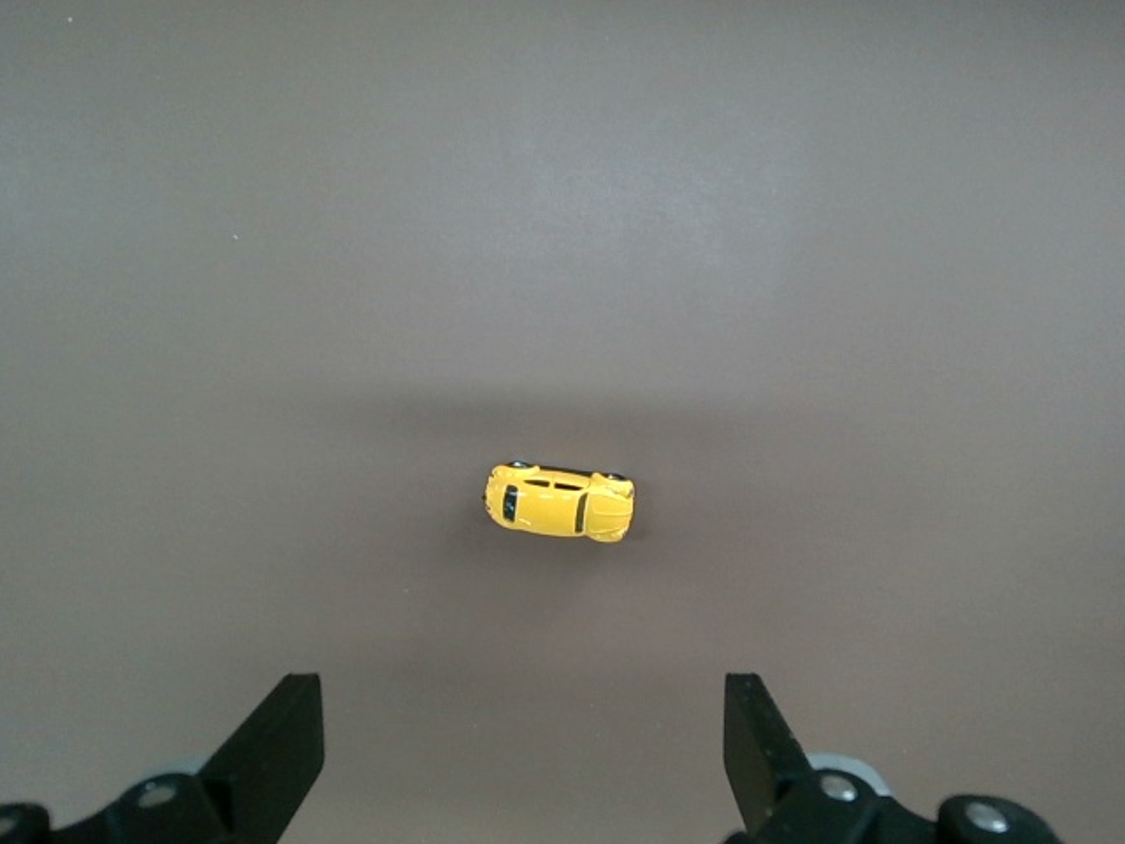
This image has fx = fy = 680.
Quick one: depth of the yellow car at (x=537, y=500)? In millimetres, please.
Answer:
466 mm or so.
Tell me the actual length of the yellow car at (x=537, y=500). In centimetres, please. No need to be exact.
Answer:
I make the yellow car at (x=537, y=500) about 10 cm.
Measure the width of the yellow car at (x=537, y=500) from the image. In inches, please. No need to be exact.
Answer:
2 in wide.
